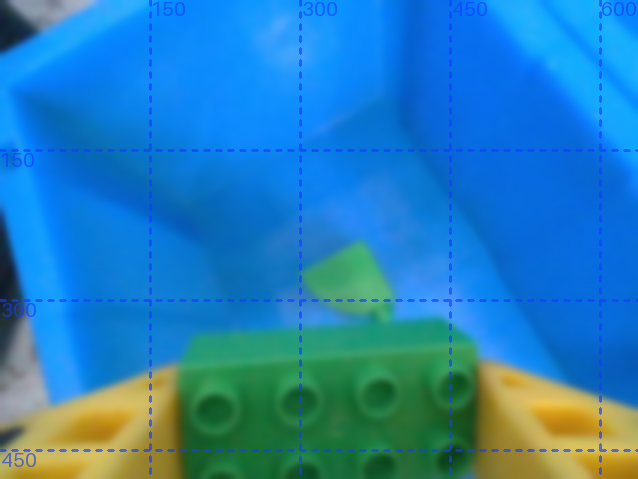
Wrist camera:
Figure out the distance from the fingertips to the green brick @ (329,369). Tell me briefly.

1.6 cm from the fingertips.

